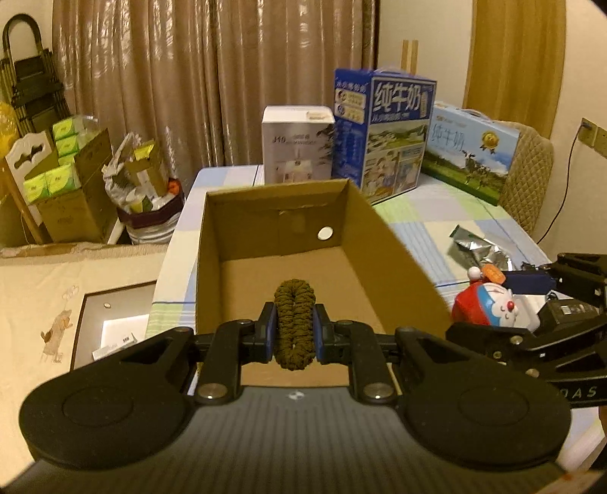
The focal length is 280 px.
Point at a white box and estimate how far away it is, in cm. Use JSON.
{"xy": [298, 142], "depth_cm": 50.7}
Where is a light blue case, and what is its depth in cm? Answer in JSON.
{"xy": [474, 151], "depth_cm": 60.0}
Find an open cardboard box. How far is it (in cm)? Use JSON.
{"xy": [360, 231], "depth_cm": 39.7}
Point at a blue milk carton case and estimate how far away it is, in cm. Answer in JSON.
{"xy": [383, 133], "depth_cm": 49.4}
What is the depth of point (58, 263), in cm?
80.8
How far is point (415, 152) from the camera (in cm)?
58.5
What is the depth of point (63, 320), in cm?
62.1
